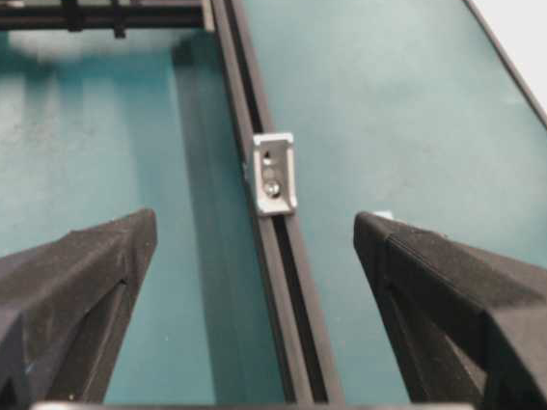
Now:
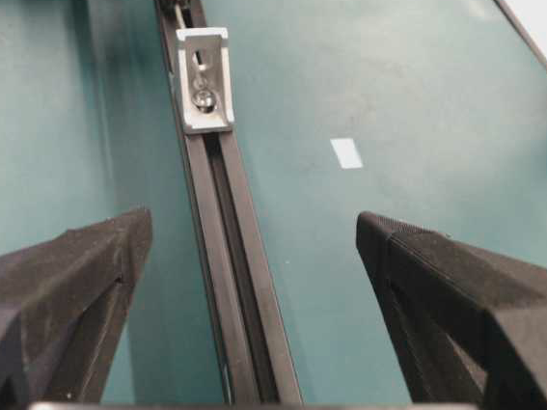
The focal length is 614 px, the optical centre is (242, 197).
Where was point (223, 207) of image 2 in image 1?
[288, 276]
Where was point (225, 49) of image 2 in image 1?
[290, 150]
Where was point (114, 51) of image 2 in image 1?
[193, 136]
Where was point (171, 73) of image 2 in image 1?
[245, 164]
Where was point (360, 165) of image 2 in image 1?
hidden
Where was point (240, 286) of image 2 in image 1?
[303, 340]
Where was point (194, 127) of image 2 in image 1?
[265, 211]
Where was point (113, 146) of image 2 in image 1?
[195, 218]
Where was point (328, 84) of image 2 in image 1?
[370, 163]
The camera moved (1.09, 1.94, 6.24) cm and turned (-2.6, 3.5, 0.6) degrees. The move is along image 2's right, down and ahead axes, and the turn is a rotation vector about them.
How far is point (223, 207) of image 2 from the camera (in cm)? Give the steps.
Same point in image 1: (288, 276)
Lens distortion: small
Corrected for the turn = (288, 276) rotated by (2.6, -3.5, -0.6) degrees = (251, 247)
Parallax in y = 247 − 207 = 40 px
Pixels from centre = 247 − 197 = 50 px
Depth = (focal length × move down − pixels from centre × move ahead) ÷ parallax = (614 × 1.94 − 50 × 6.24) ÷ 40 = (1191.16 − 312) ÷ 40 = 879.16 ÷ 40 = 22.0 cm
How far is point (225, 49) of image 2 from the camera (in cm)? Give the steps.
Same point in image 1: (290, 150)
Lens distortion: small
Corrected for the turn = (290, 150) rotated by (2.6, -3.5, -0.6) degrees = (252, 122)
Parallax in y = 122 − 49 = 73 px
Pixels from centre = 122 − 197 = -75 px
Depth = (focal length × move down − pixels from centre × move ahead) ÷ parallax = (614 × 1.94 − (-75) × 6.24) ÷ 73 = (1191.16 − (-468)) ÷ 73 = 1659.16 ÷ 73 = 22.7 cm
